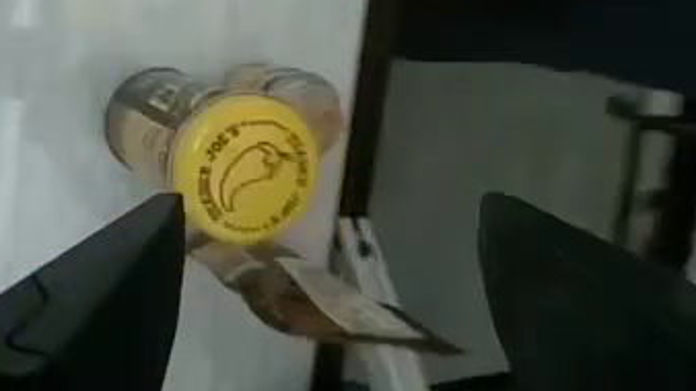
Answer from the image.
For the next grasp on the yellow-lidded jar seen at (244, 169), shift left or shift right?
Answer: Left.
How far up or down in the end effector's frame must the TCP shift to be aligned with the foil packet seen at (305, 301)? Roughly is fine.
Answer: Down 10 cm.
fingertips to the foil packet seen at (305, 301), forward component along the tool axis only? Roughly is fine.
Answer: 11 cm.
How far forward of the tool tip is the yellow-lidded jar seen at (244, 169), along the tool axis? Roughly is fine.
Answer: 11 cm.
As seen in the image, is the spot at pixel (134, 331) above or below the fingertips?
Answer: Below.
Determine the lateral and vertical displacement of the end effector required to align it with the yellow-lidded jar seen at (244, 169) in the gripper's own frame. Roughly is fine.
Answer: Left 2 cm and down 4 cm.
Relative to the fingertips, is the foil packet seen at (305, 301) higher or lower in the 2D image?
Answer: Lower.
